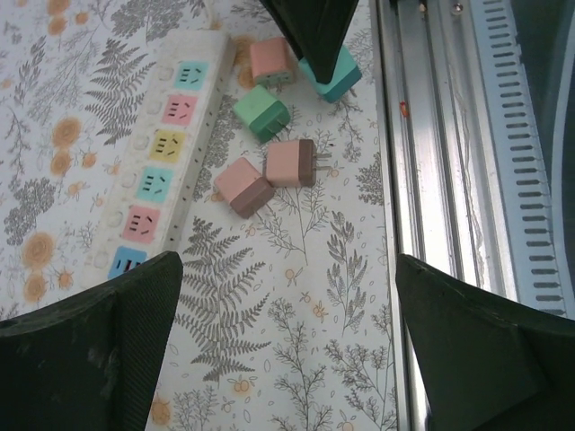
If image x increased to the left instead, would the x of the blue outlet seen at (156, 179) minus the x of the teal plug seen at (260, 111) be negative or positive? positive
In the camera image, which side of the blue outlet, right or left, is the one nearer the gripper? right
